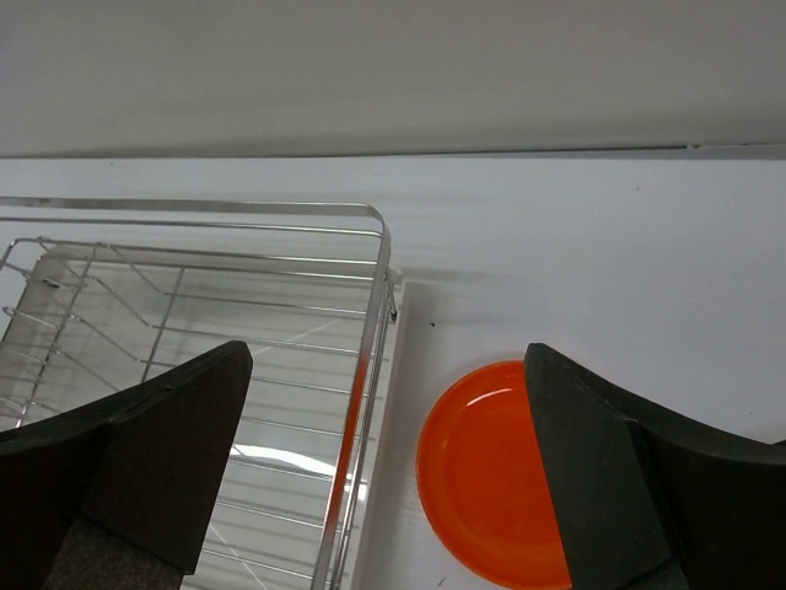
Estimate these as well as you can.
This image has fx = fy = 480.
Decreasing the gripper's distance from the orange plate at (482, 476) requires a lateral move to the right.
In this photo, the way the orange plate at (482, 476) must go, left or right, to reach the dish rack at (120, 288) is left.
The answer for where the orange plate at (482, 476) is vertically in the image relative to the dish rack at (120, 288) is down.
